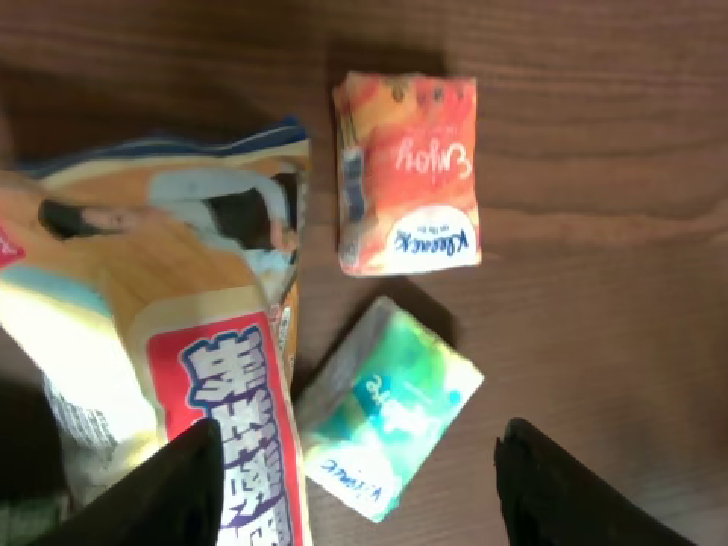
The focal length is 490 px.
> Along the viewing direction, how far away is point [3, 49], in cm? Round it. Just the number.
16
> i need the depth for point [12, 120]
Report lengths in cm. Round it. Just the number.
16
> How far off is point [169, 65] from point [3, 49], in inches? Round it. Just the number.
2
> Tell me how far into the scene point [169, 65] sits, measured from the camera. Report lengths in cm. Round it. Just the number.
17
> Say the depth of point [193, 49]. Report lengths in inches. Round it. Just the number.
7
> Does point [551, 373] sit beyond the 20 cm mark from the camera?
Yes
